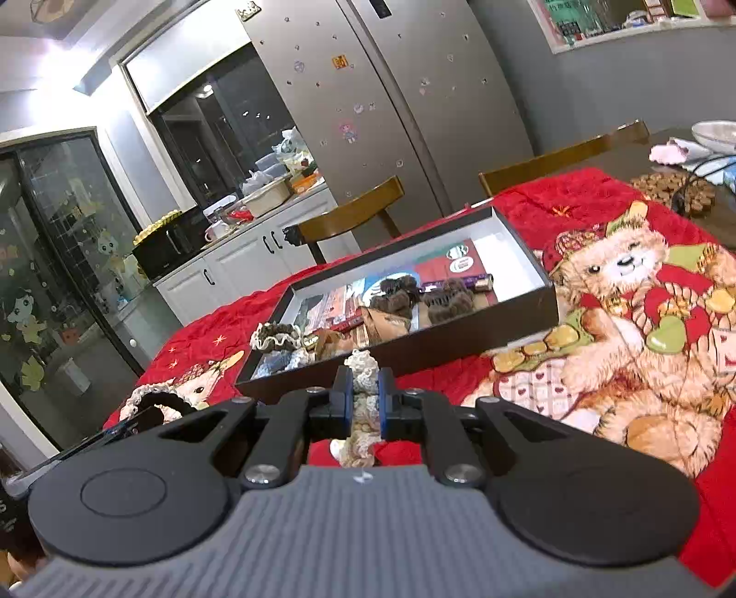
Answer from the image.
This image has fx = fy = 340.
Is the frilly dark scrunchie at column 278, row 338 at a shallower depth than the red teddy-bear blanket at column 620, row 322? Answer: No.
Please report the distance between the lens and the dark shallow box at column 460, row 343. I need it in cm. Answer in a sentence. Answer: The distance between the lens and the dark shallow box at column 460, row 343 is 27.3 centimeters.
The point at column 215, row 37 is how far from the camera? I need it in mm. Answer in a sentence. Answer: The point at column 215, row 37 has a depth from the camera of 1670 millimeters.
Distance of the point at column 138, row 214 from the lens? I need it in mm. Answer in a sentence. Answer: In this image, the depth of the point at column 138, row 214 is roughly 2121 millimeters.
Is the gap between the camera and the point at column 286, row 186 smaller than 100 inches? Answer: Yes.
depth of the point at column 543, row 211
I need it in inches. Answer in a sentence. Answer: From where the picture was taken, the point at column 543, row 211 is about 17.0 inches away.
